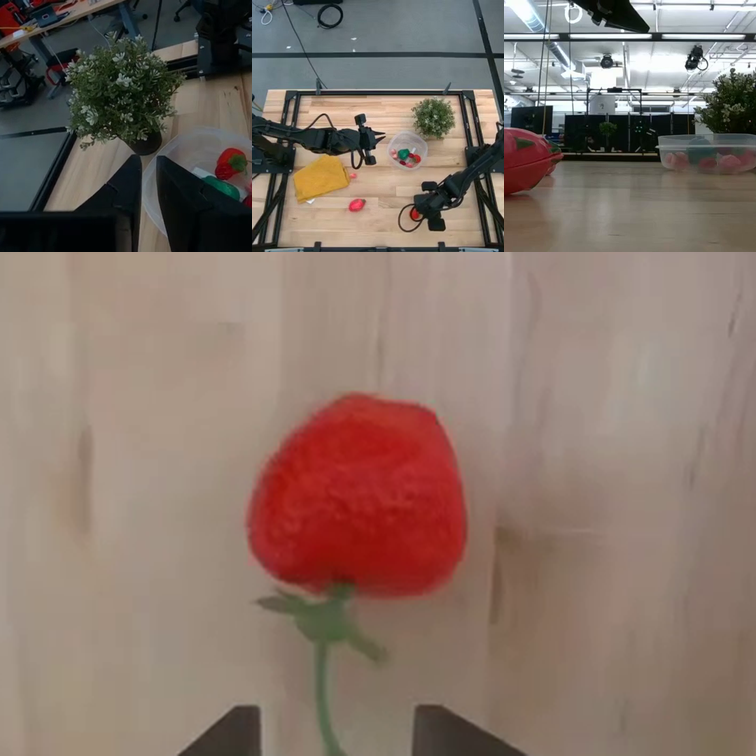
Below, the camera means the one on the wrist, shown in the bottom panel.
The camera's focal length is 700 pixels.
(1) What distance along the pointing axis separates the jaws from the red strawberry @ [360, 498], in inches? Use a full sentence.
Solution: The axial distance from the jaws to the red strawberry @ [360, 498] is 0.9 in.
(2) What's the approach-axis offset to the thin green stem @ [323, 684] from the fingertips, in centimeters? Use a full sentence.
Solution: The forward offset of the thin green stem @ [323, 684] from the gripper's fingertips along the tool axis is 4.3 cm.
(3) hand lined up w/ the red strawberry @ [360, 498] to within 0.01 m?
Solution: no
